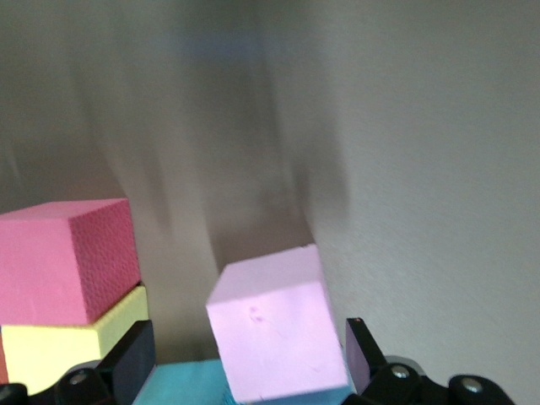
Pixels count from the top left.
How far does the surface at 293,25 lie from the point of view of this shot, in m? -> approximately 0.196 m
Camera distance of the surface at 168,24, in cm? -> approximately 20.2 cm
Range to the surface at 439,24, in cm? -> approximately 18.9 cm
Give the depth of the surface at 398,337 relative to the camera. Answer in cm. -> approximately 22.5 cm
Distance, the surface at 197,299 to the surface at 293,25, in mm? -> approximately 192 mm
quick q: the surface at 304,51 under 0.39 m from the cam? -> yes
